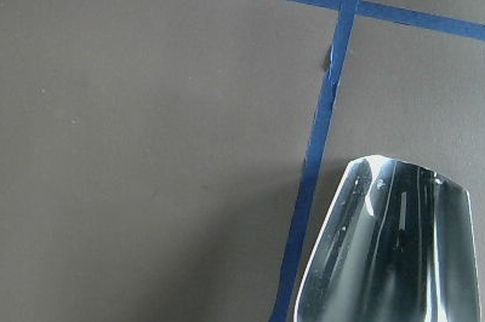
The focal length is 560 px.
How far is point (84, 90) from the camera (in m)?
0.375
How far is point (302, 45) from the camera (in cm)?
36.5
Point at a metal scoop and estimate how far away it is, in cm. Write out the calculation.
Pixel: (388, 312)
Endpoints: (301, 286), (477, 286)
Size in pixels = 477 − 301 = 176 px
Physical size ≈ 9.8 cm
Depth = focal length × physical size / size in pixels = 560 × 9.8 / 176 = 31.2 cm
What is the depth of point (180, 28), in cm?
37.4
